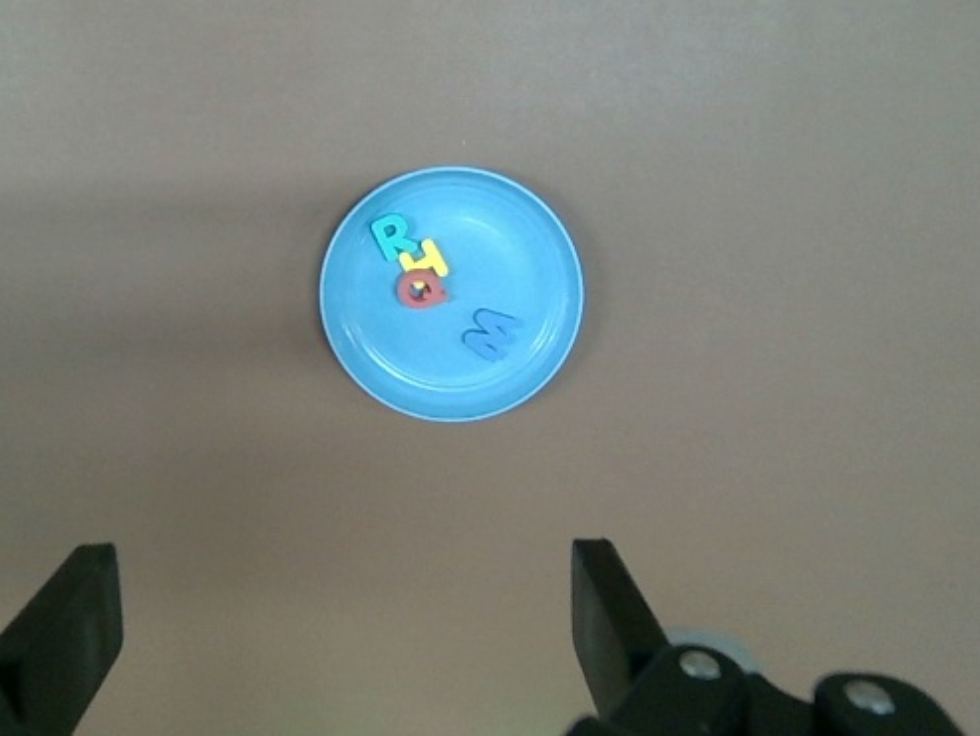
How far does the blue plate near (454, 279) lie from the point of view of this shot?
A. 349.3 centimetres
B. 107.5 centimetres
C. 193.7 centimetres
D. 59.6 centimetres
D.
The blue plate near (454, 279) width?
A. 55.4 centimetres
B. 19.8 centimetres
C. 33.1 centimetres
B.
